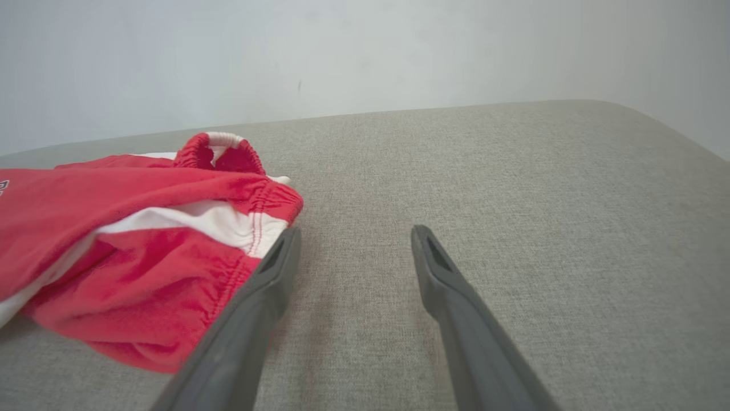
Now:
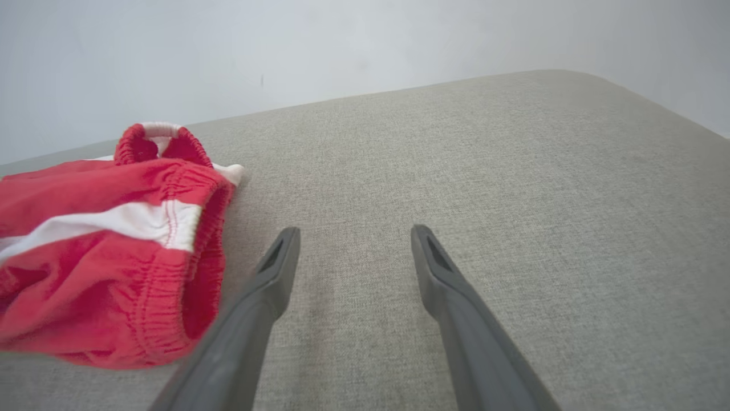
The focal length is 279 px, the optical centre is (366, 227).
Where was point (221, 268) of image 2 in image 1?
hidden
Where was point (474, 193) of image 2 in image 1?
[520, 227]
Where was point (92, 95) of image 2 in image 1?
[133, 87]
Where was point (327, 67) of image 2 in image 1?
[363, 79]
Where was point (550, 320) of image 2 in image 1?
[598, 368]
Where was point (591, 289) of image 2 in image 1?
[638, 339]
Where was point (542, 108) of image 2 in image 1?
[585, 142]
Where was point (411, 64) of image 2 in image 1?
[447, 82]
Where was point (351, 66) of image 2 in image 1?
[387, 79]
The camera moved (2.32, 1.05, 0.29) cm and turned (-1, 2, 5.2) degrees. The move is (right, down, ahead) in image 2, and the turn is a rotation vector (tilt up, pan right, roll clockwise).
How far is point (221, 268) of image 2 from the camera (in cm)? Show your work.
Same point in image 1: hidden, so can't triangulate
Depth ~ 15.4 cm
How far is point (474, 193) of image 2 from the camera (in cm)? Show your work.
Same point in image 1: (520, 227)
Lens distortion: small
With the camera's turn undone = (520, 227) rotated by (1, -2, -5.2) degrees = (507, 209)
Parallax in x = 507 - 474 = 33 px
Pixels from centre = 507 - 366 = 141 px
Depth = (focal length * move right - pixels from centre * move ahead) / parallax = (279 * 2.32 - 141 * 0.29) / 33 = (647.28 - 40.89) / 33 = 606.39 / 33 = 18.4 cm
